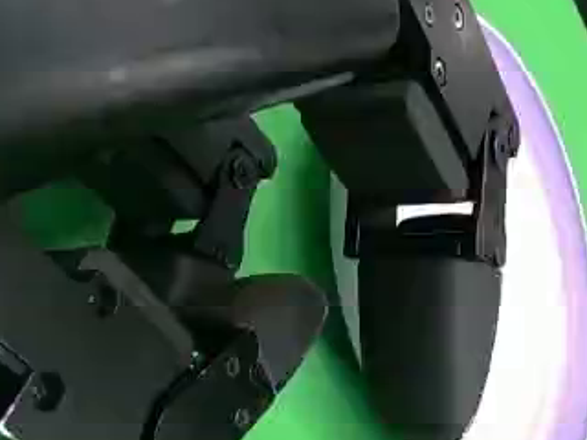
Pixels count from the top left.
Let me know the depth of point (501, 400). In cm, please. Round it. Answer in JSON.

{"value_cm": 29}

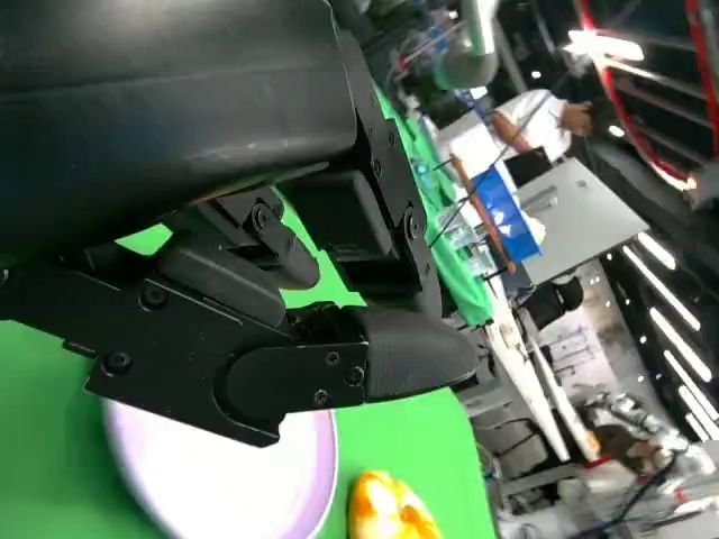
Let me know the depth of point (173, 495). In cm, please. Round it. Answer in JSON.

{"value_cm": 23}

